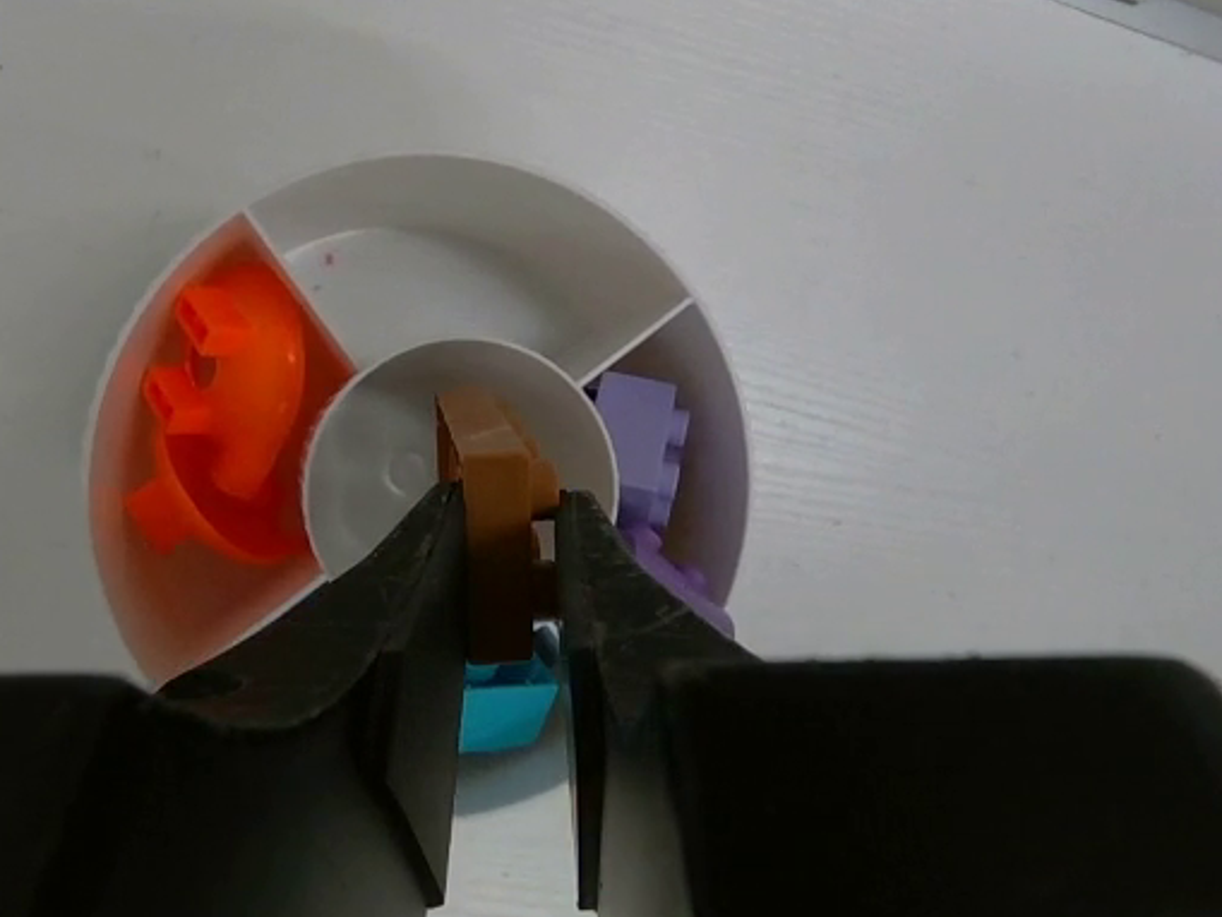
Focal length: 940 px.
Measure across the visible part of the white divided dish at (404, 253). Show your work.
True size ≈ 14.9 cm
Edges: (86, 445), (723, 355)
Size in the image = √((723 - 86)² + (445 - 355)²) = 643 px
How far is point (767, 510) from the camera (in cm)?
33.3
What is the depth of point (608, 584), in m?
0.100
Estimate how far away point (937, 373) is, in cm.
35.4
